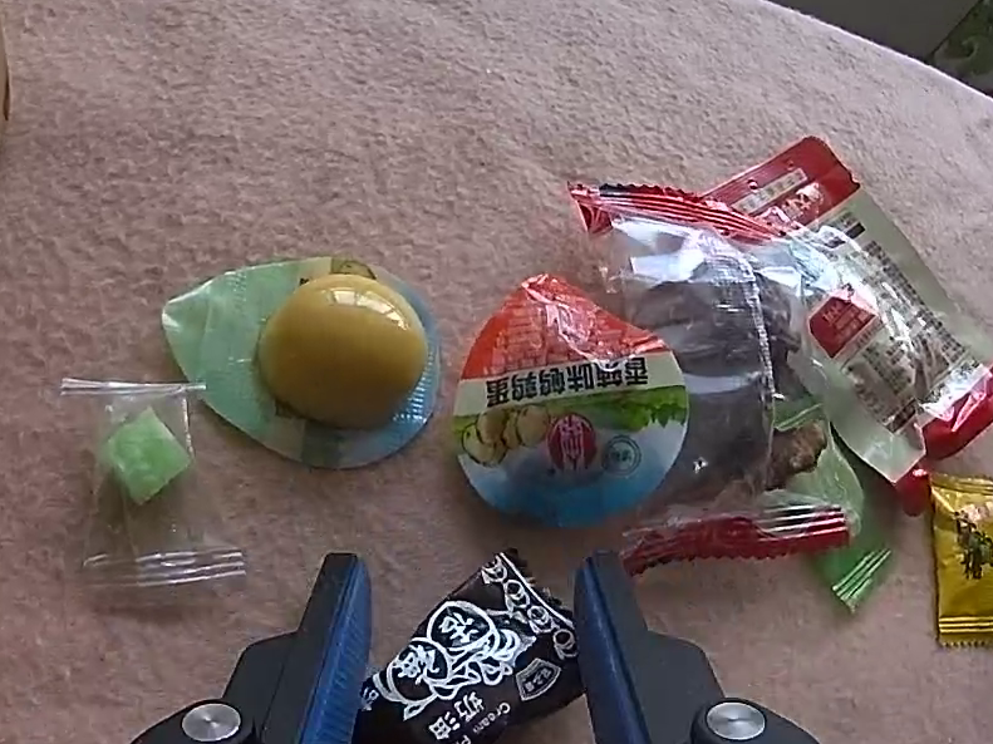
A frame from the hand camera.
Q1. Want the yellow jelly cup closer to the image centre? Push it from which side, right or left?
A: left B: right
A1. A

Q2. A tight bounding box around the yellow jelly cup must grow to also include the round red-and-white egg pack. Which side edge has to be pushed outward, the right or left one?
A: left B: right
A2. B

